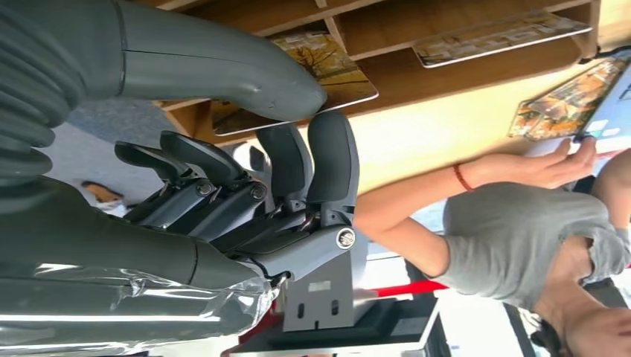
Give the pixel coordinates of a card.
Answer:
(338, 74)

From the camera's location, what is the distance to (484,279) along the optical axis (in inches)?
23.22

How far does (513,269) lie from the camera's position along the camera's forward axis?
0.593 meters

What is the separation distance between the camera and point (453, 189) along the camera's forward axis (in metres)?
0.525

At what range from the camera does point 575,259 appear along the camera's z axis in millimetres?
597

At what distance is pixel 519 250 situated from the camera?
59.6cm

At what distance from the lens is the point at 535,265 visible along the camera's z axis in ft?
1.951

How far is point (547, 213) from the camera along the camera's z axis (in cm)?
60.5
